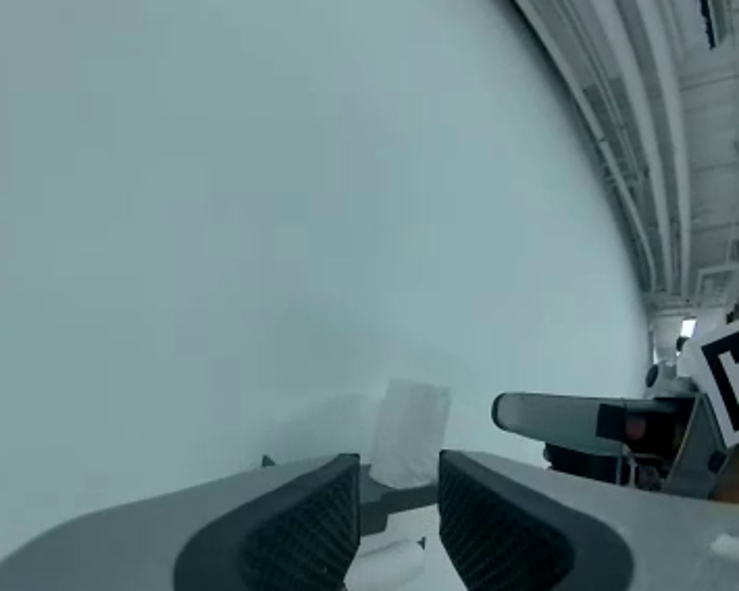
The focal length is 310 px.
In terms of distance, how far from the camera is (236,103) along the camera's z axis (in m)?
0.278

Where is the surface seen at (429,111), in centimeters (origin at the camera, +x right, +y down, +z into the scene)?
(9.8, -31.8, 48.5)

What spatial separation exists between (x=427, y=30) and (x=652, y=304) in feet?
17.289

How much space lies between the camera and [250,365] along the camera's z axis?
0.271m

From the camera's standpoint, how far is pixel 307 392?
30.3 cm

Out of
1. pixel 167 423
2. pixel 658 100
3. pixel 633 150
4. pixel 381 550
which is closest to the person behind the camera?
pixel 167 423

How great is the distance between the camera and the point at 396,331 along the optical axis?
15.22 inches

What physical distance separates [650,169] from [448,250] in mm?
1935

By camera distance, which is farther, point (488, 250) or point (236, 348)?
point (488, 250)

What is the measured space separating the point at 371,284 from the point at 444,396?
0.506 ft

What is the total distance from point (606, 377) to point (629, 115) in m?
1.425

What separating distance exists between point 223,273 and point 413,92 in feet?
1.376

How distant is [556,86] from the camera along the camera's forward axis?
4.023ft

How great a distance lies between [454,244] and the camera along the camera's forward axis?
488mm

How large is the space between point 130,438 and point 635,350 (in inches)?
129.54

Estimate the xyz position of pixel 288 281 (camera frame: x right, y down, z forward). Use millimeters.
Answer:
(-79, -13, 303)

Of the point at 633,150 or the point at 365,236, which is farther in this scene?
the point at 633,150

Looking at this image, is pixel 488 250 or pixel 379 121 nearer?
pixel 379 121

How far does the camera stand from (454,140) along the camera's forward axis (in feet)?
1.717

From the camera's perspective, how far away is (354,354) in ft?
1.131

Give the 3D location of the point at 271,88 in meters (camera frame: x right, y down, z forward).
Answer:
(-0.111, -0.225, 0.303)

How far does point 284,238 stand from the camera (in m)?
0.304

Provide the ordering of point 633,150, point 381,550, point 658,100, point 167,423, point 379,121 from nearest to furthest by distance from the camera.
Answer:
1. point 167,423
2. point 381,550
3. point 379,121
4. point 658,100
5. point 633,150
